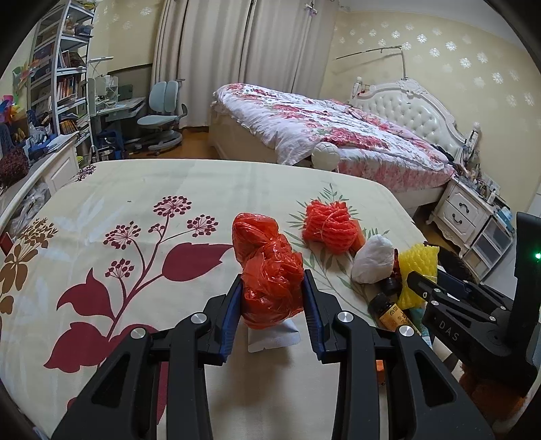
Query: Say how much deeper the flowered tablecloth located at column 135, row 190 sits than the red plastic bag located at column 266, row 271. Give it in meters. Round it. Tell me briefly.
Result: Roughly 0.2 meters.
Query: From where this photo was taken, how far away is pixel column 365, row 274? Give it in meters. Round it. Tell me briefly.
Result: 0.2 meters.
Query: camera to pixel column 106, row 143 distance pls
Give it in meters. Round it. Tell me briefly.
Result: Roughly 1.3 meters from the viewpoint.
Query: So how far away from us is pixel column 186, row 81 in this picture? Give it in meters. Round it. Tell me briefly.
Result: Roughly 2.0 meters from the viewpoint.
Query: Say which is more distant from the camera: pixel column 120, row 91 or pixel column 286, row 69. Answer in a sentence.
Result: I'd go with pixel column 286, row 69.
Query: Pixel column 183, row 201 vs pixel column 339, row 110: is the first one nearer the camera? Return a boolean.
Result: True
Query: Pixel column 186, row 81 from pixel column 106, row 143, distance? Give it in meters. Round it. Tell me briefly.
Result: 1.3 meters or so.
